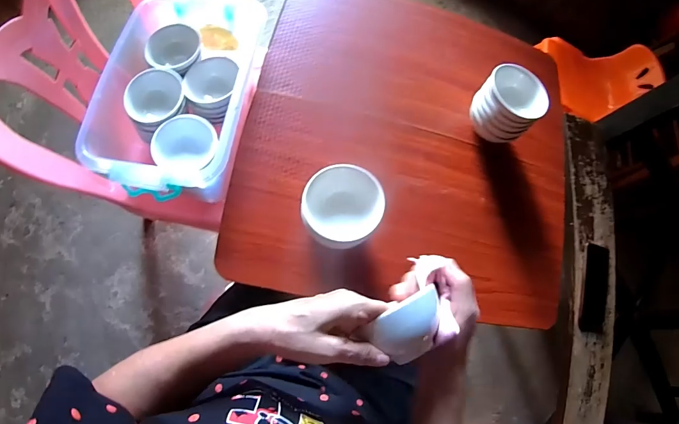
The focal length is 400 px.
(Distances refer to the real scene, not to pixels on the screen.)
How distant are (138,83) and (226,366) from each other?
18.68 inches

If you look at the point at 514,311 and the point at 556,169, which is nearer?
the point at 514,311

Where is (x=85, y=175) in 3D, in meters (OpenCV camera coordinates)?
(-0.416, -0.066, 0.548)

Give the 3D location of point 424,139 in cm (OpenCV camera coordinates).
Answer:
(13.8, -12.0, 62.9)

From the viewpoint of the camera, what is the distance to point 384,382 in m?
0.61

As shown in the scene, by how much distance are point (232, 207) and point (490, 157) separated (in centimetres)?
44.2

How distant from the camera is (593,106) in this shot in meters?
1.10

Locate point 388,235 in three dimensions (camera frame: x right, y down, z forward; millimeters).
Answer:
(74, 35, 588)

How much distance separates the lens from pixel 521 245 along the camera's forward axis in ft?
2.07

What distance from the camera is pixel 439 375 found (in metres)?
0.37

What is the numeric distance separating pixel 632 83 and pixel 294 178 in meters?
1.22

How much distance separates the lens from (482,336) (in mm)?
1232

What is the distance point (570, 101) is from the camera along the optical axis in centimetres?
109.1

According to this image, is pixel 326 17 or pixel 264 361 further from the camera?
pixel 326 17

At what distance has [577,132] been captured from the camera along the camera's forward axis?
2.476 feet

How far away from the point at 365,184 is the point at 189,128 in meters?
0.29

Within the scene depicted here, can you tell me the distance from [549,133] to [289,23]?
53.2cm

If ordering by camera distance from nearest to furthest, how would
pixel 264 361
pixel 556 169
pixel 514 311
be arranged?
pixel 264 361 < pixel 514 311 < pixel 556 169

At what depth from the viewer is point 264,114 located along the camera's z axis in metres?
0.59

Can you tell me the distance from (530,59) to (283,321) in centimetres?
69.7

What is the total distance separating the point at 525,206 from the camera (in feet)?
2.12

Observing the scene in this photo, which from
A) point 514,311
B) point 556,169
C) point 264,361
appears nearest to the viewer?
point 264,361
